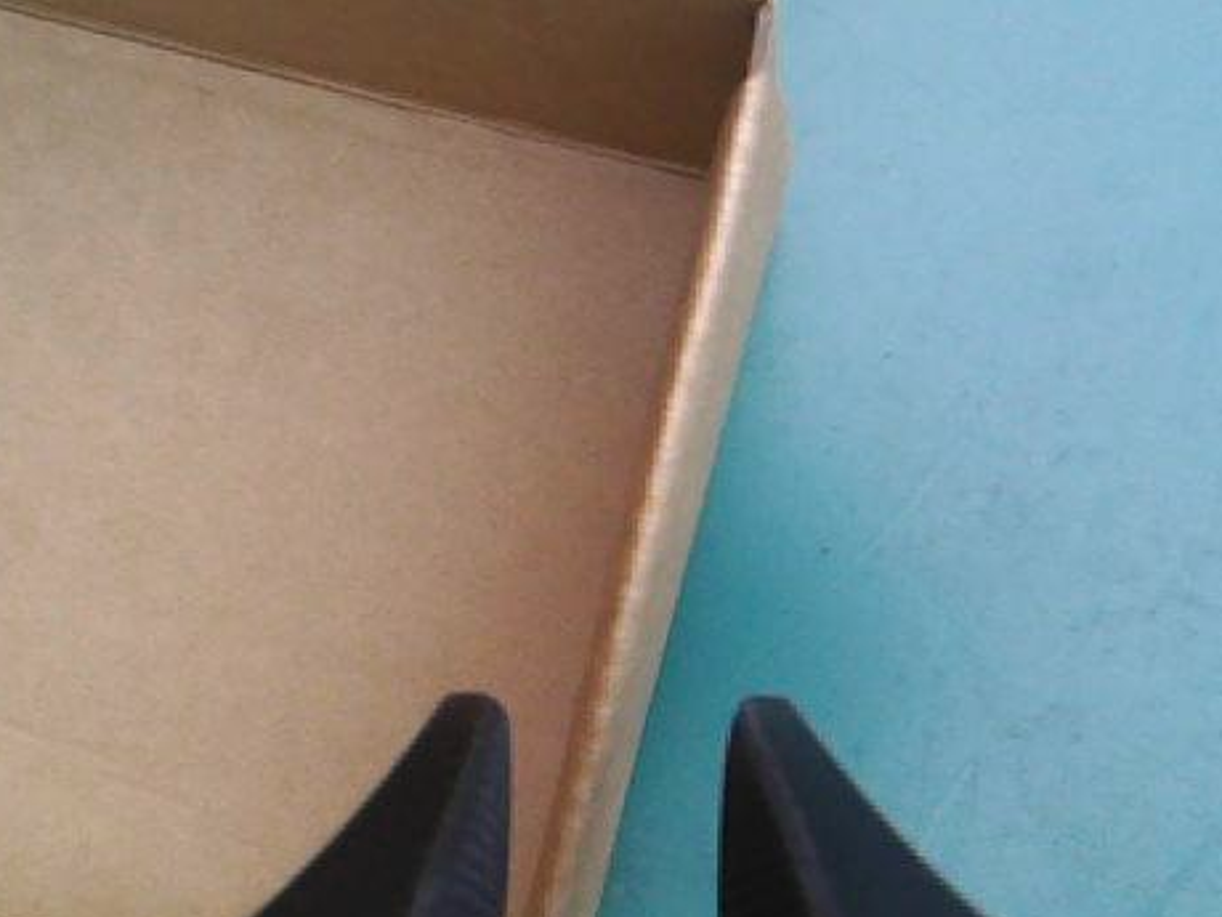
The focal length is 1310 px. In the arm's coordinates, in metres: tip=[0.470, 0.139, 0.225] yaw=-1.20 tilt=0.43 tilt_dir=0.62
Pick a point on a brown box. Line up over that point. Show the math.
Brown box: at (259, 253)
Spot straight below the gripper: (679, 651)
Error right in the image ≈ -0.086 m
Error up in the image ≈ 0.077 m
Image right, in the arm's axes = (cos(yaw), sin(yaw)) = (cos(-1.20), sin(-1.20)) = (0.362, -0.932)
Image up, in the arm's axes = (-sin(yaw), cos(yaw)) = (0.932, 0.362)
Move = error right × image right + error up × image up = -0.086 × (0.362, -0.932) + 0.077 × (0.932, 0.362) = (0.041, 0.108) m
Target = tip + move = (0.470, 0.139) + (0.041, 0.108) = (0.511, 0.247) m
Distance to move = √(0.041² + 0.108²) = 0.116 m
Lined up already (within 0.02 m)? 0.116 ≥ 0.02, so no
